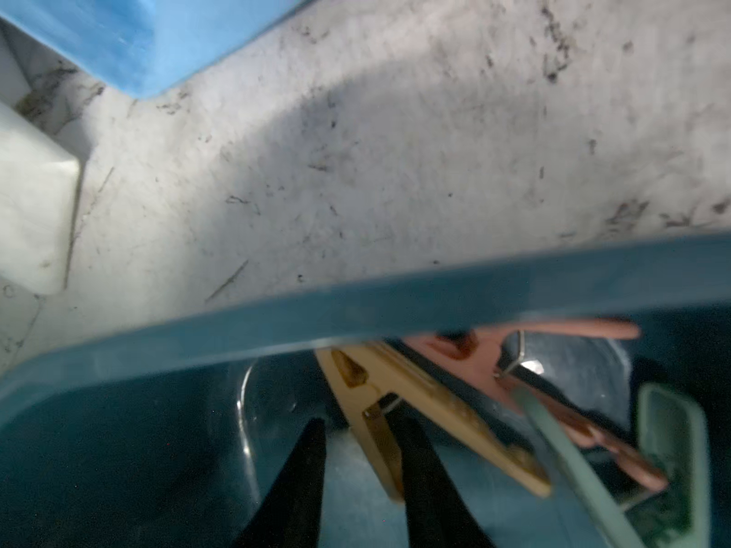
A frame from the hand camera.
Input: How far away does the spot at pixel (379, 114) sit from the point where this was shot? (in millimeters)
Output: 89 millimeters.
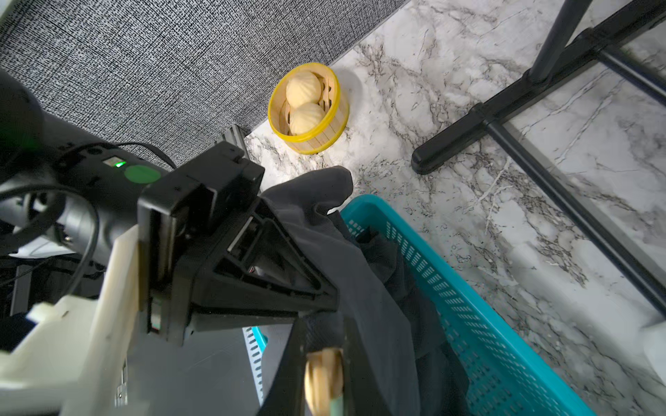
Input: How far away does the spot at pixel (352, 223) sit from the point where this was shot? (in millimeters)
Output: 346 millimeters.
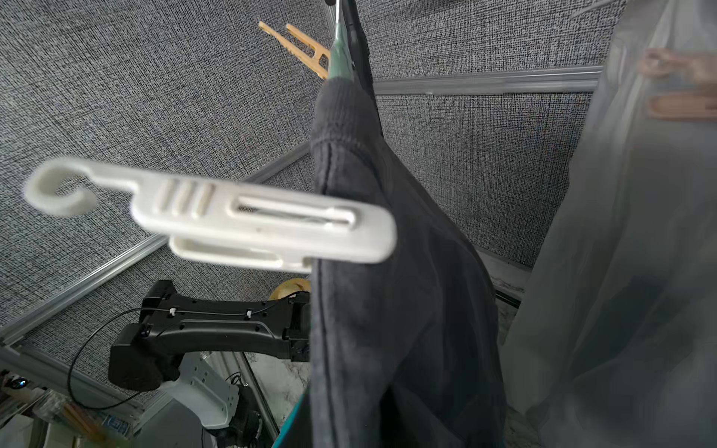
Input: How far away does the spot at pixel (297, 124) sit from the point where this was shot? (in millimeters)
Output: 792 millimeters.
